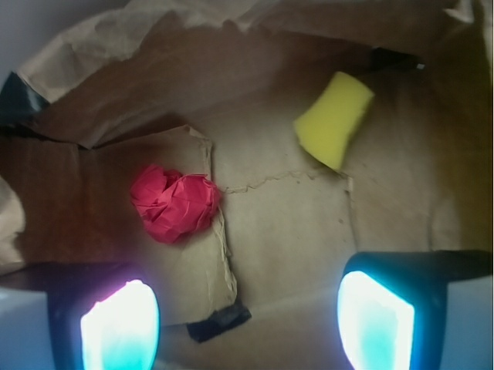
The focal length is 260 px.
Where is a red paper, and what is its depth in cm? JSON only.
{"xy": [175, 204], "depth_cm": 16.4}
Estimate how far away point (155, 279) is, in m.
0.210
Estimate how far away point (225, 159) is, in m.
0.217
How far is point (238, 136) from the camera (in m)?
0.219
